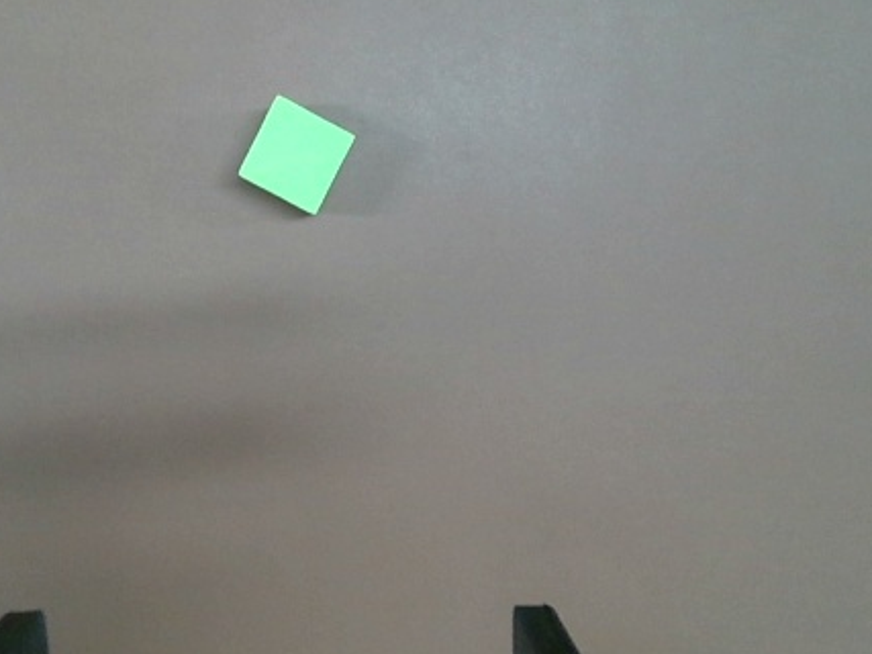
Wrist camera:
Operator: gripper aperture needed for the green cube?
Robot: 6.1 centimeters
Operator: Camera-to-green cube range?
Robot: 54.0 centimeters
